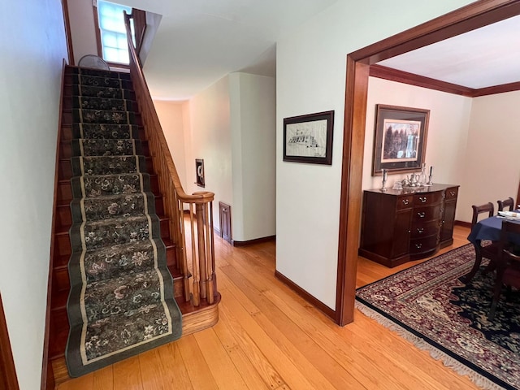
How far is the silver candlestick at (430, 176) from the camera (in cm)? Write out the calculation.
Endpoints: (432, 166), (429, 185)
True size ≈ 28.9 cm
Size in pixels = √((432 - 429)² + (185 - 166)²) = 19 px
Focal length ≈ 250 px
Distance from the camera = focal length · true size / size in pixels = 250 · 28.9 / 19 = 380.3 cm
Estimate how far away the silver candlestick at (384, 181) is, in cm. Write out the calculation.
Endpoints: (385, 169), (383, 191)
True size ≈ 29.6 cm
Size in pixels = √((385 - 383)² + (191 - 169)²) = 22 px
Distance from the camera = focal length · true size / size in pixels = 250 · 29.6 / 22 = 336.4 cm
